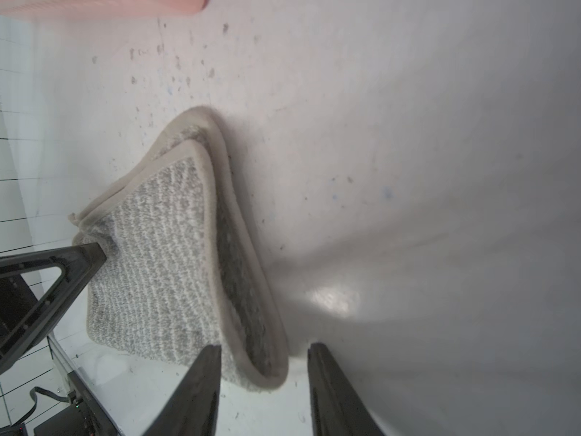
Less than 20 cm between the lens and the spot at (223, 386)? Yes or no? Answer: yes
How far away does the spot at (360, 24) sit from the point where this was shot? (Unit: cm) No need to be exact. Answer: roughly 7 cm
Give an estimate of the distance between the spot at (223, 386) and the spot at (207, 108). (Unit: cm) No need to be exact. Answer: roughly 14 cm
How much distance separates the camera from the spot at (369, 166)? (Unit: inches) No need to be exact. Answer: roughly 3 in
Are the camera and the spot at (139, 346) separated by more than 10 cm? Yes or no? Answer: yes
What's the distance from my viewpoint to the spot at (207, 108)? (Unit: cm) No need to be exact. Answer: roughly 11 cm
